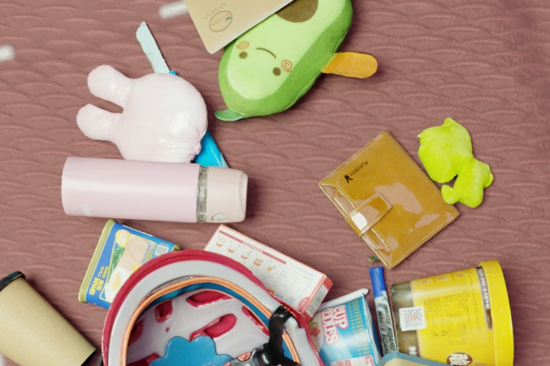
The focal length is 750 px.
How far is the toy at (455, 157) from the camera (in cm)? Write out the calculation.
Edges: (431, 126), (479, 205)
Real size across the view ≈ 10.4 cm
Size in pixels = √((479 − 431)² + (205 − 126)²) = 92 px
Distance = focal length × real size / size in pixels = 750 × 10.4 / 92 = 84.8 cm
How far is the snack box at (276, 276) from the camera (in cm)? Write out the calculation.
Edges: (216, 228), (323, 300)
Real size across the view ≈ 14.1 cm
Size in pixels = √((323 − 216)² + (300 − 228)²) = 129 px
Distance = focal length × real size / size in pixels = 750 × 14.1 / 129 = 82.0 cm
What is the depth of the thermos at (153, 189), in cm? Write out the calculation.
Edges: (60, 184), (247, 195)
Real size across the view ≈ 20.9 cm
Size in pixels = √((247 − 60)² + (195 − 184)²) = 187 px
Distance = focal length × real size / size in pixels = 750 × 20.9 / 187 = 83.8 cm
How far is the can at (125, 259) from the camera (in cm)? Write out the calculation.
Edges: (137, 229), (106, 308)
Real size across the view ≈ 9.7 cm
Size in pixels = √((137 − 106)² + (308 − 229)²) = 85 px
Distance = focal length × real size / size in pixels = 750 × 9.7 / 85 = 85.6 cm
